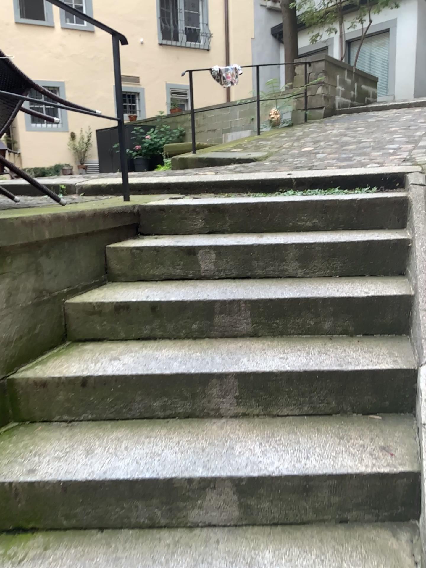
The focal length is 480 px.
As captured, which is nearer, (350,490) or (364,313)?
(350,490)

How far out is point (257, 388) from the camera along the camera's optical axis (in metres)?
1.73

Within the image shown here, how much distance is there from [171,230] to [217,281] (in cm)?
49

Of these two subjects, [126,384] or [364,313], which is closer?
[126,384]

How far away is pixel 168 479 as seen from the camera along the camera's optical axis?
1424 mm

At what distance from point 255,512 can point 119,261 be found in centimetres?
130

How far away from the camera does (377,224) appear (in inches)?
97.0

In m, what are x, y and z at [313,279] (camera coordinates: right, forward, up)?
(0.46, 2.19, -0.01)

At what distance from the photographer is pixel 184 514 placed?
145 cm

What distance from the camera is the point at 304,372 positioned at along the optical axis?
1.73 meters

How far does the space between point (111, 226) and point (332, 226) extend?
1.14 m

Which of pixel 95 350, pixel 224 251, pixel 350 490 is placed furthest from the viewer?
pixel 224 251

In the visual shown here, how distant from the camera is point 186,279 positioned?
7.46ft

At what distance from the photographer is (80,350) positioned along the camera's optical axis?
1.93 m

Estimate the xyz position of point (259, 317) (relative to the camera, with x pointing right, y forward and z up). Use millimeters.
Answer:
(200, 2000, -166)

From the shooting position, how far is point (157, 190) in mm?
3016

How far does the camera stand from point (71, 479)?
142 cm

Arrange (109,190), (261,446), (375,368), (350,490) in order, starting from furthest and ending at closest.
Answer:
1. (109,190)
2. (375,368)
3. (261,446)
4. (350,490)

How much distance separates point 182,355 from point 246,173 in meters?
1.68

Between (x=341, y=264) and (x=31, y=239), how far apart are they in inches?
54.6

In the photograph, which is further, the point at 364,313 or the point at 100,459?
the point at 364,313

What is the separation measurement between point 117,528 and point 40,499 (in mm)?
254

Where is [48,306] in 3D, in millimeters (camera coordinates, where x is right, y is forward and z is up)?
(-662, 1928, -115)
